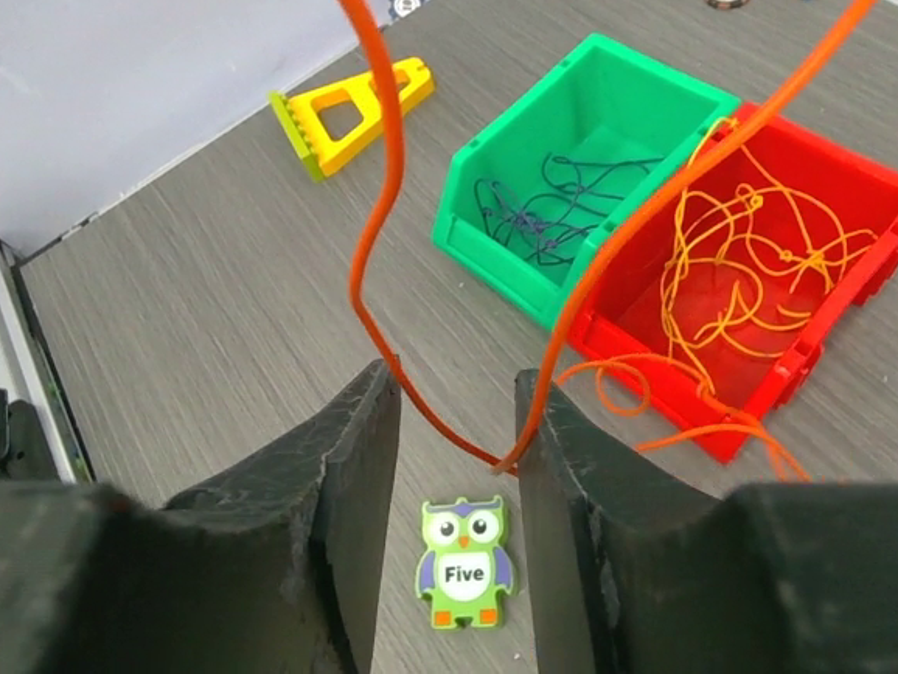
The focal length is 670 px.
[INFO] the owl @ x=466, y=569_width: 5.1 centimetres
